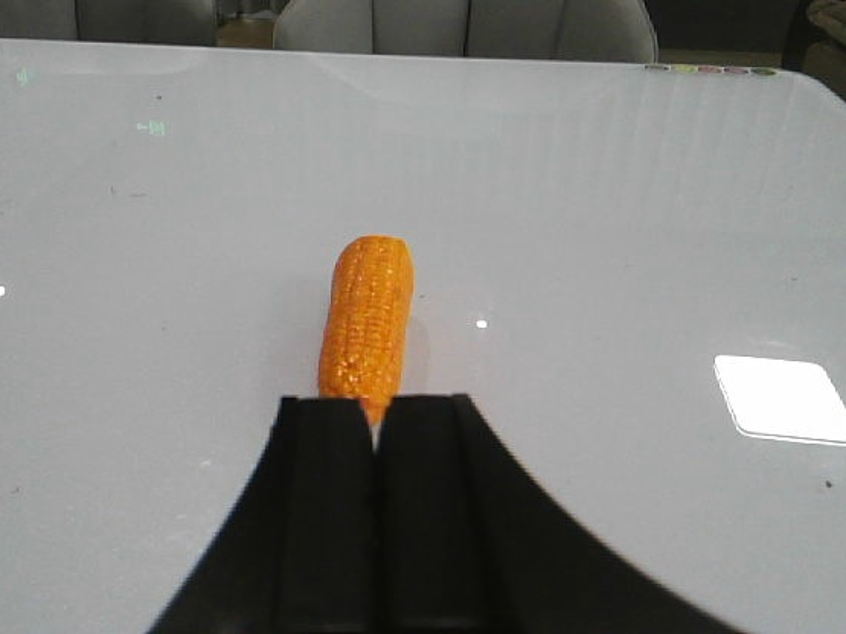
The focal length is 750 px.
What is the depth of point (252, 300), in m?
0.440
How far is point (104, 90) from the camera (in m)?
0.760
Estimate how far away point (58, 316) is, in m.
0.425
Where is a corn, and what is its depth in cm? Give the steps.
Position in the image: (363, 343)
Opposite edges: (326, 322), (405, 333)
Size in pixels = √((405 - 326)² + (333 - 322)²) = 80 px
Real size ≈ 3.9 cm
Distance = focal length × real size / size in pixels = 750 × 3.9 / 80 = 36.6 cm
